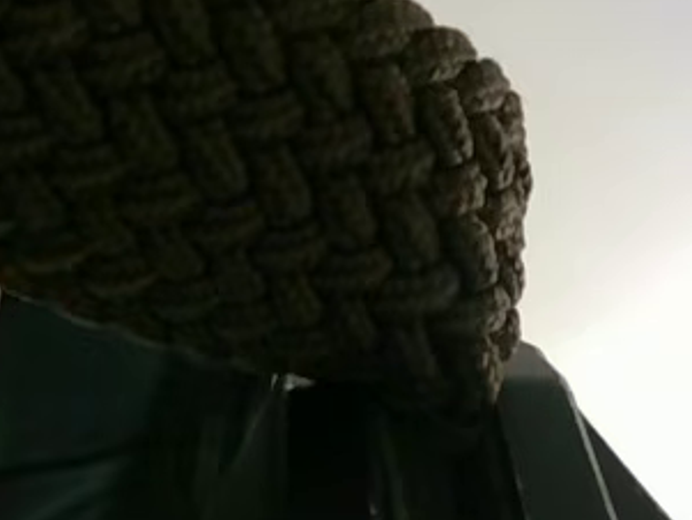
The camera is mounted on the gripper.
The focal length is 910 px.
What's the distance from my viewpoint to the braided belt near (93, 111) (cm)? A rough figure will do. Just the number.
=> 7
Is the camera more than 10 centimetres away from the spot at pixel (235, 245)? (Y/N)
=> N
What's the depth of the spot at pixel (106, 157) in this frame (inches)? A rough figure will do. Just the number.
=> 3
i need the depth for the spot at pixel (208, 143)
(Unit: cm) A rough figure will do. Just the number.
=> 7
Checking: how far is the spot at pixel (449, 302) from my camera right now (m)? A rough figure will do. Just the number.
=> 0.07
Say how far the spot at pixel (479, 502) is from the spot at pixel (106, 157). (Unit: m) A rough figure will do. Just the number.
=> 0.04
